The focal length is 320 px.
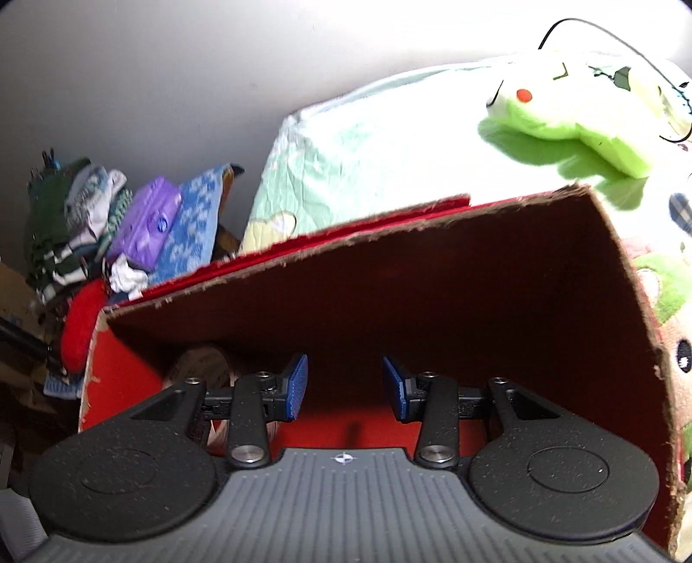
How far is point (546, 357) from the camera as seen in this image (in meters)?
0.181

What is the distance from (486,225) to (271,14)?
1.536ft

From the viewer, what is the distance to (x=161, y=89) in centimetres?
44.3

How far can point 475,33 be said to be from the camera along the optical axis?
350 millimetres

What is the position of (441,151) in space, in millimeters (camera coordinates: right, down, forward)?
(103, -138, 317)

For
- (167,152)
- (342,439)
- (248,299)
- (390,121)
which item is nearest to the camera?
(248,299)

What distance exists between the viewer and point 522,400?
0.076 metres

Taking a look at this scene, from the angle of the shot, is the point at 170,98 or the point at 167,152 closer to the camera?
the point at 170,98

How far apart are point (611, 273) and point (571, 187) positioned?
37 millimetres

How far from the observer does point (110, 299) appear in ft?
1.386

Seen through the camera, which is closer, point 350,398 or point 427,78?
point 350,398

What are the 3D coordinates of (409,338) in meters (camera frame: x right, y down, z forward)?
(0.044, 0.040, 0.218)

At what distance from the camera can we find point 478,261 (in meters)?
0.137

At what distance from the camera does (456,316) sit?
0.621 ft

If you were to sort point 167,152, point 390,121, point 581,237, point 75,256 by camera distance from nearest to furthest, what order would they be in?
point 581,237
point 390,121
point 75,256
point 167,152

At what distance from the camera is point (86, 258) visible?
18.08 inches

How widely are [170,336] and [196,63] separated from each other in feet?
1.533

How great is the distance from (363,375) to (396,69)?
450mm

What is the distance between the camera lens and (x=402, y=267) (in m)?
0.140

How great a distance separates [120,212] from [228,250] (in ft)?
0.809

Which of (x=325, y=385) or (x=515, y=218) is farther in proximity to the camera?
(x=325, y=385)

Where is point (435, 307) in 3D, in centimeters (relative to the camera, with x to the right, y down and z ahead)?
(5.1, 1.5, 17.8)

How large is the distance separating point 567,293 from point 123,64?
0.696 metres
